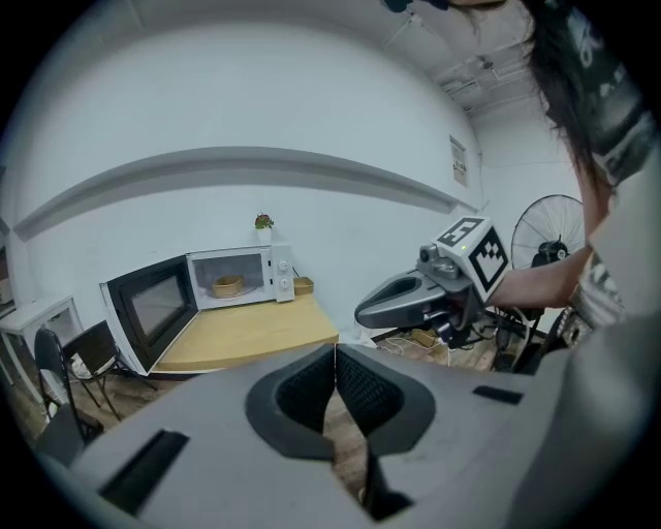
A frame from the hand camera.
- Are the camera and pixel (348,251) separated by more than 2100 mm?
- No.
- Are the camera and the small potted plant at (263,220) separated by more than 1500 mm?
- No.
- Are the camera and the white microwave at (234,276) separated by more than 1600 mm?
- No.
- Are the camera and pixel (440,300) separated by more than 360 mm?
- No.
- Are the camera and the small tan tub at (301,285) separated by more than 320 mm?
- Yes.
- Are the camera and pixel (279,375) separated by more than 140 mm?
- No.
